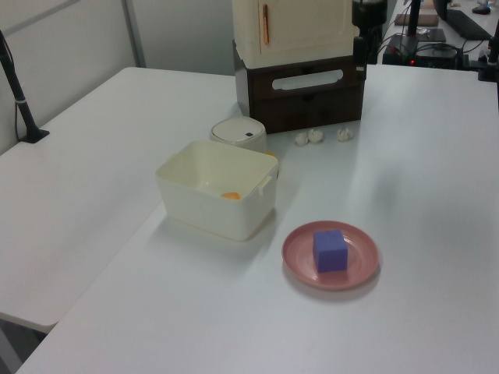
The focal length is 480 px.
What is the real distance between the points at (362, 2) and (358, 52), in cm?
10.2
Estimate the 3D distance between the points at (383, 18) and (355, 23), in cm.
5.9
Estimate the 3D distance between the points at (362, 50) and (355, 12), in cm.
8.3
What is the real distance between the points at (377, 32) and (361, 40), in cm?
7.8
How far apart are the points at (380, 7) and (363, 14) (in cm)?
3.5
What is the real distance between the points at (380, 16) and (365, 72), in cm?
12.2
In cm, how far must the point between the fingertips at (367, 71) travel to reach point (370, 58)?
4.5
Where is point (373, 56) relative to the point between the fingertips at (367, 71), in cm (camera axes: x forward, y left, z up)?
1.7, -1.9, 4.0
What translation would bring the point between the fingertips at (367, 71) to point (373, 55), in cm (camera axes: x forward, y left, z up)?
1.7, -1.7, 4.1
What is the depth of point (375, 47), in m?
1.13
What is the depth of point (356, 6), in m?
1.02
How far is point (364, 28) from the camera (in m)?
1.03
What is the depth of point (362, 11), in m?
1.01
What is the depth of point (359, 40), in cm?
101.8
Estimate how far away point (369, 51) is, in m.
1.05
